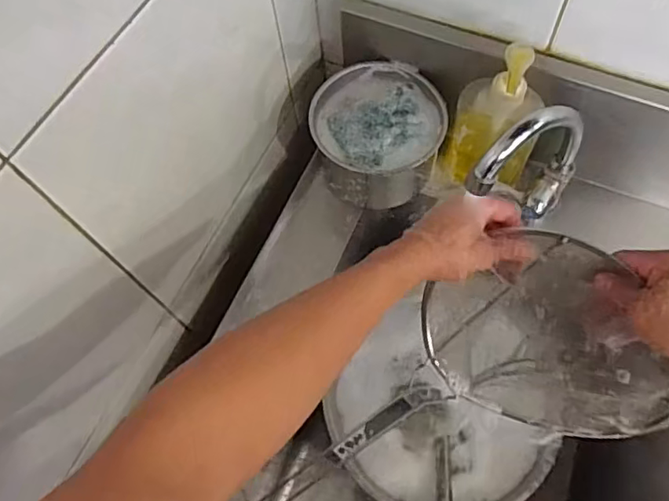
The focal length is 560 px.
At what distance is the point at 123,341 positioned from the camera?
22.36 inches

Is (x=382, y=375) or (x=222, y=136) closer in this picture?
(x=222, y=136)

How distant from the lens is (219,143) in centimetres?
58.8

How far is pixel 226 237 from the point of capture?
693mm

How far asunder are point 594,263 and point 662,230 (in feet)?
0.958

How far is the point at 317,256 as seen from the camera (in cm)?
72.9

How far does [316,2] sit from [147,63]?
0.308m

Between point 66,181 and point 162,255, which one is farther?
point 162,255

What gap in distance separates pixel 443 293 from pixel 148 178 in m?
0.312

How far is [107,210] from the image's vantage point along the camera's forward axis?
46.1cm

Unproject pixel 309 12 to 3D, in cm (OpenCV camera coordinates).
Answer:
(-3.0, -29.3, 66.1)

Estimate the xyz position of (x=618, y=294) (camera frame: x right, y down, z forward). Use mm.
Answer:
(240, 36, 460)

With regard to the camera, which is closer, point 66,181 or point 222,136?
point 66,181

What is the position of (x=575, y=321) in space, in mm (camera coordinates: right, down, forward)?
(225, 65, 514)

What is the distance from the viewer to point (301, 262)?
713 mm

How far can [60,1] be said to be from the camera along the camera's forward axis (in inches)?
13.39

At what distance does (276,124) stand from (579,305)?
415 millimetres

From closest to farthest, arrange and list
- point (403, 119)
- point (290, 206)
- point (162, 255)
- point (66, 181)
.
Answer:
point (66, 181) < point (162, 255) < point (403, 119) < point (290, 206)

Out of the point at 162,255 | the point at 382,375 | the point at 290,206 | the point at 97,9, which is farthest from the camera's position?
the point at 382,375

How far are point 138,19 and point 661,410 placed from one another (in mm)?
536

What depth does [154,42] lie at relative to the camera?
16.82 inches

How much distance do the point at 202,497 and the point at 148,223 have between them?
27.3cm

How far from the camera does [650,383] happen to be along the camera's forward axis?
47.6cm
